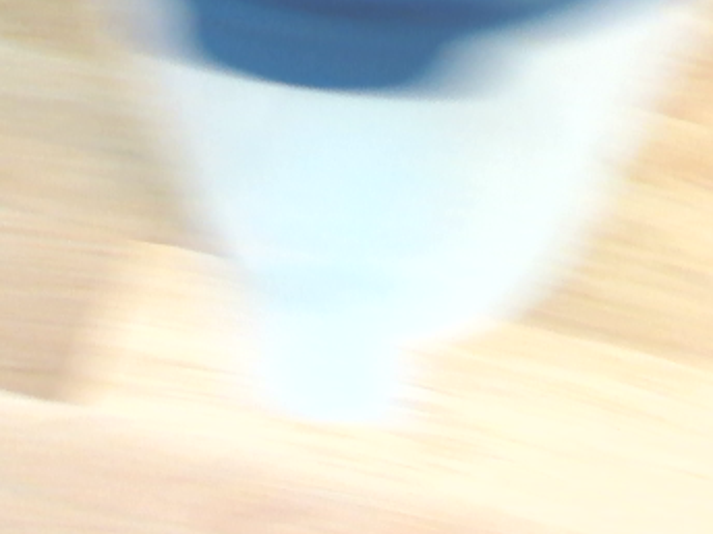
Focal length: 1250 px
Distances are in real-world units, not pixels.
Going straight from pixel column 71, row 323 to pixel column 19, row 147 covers 6 cm.
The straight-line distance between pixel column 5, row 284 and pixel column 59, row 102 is 6 cm.
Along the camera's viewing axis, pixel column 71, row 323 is 36 cm out.
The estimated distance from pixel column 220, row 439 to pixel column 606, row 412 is 11 cm.
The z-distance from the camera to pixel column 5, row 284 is 37 cm.
